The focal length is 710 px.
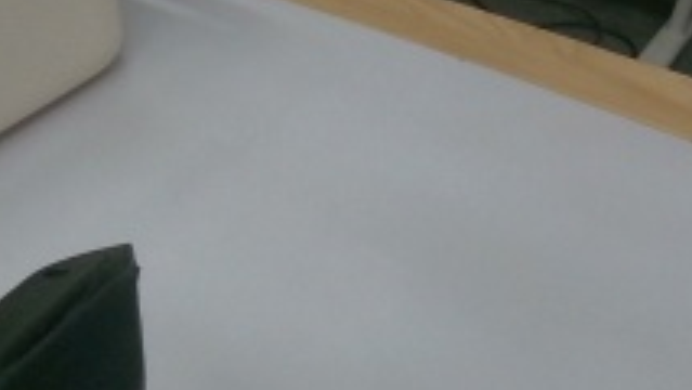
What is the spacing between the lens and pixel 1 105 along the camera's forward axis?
343 mm

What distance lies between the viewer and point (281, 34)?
43.7cm

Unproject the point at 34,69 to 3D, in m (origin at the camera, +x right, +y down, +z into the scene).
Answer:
(-0.150, -0.060, 0.350)

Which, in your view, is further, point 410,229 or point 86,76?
point 86,76

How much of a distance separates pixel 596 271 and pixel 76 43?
27.5 centimetres

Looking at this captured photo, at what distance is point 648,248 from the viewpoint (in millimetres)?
309

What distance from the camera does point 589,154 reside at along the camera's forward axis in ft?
1.167

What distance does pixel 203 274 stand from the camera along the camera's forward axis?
29.6cm

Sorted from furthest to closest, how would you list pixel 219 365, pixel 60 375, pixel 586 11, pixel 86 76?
1. pixel 586 11
2. pixel 86 76
3. pixel 219 365
4. pixel 60 375

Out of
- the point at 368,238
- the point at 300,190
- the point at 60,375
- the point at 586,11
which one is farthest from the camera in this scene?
the point at 586,11

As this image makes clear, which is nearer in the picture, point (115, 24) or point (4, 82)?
point (4, 82)

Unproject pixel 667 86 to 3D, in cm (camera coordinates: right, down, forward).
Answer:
(19.9, -6.7, 43.5)

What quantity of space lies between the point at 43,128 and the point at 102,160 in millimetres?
42

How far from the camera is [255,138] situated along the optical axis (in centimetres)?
36.3

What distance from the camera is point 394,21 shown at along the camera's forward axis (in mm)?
491

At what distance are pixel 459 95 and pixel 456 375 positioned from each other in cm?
18.0

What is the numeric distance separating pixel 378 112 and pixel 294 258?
0.112 metres

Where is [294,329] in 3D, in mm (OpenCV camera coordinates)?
(-20, 53, 276)

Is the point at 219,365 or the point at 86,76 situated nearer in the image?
the point at 219,365

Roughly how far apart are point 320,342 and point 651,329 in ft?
0.437

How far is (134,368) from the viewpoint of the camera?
0.087 m

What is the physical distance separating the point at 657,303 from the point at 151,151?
245 millimetres

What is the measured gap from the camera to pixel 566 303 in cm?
28.6
